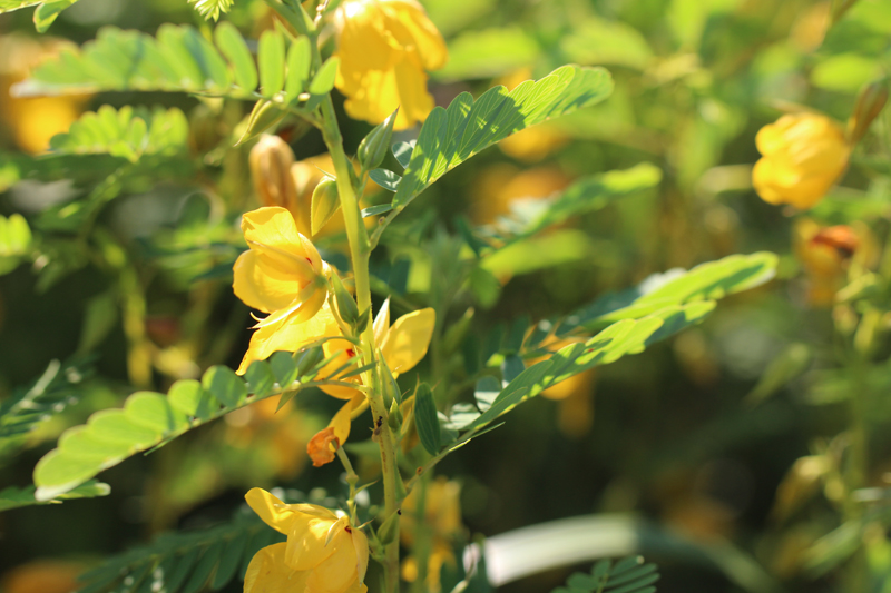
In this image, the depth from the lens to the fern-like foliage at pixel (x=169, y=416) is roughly 0.162 m.
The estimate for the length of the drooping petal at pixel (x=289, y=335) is 0.020 m.
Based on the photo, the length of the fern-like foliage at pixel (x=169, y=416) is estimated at 0.057 m.
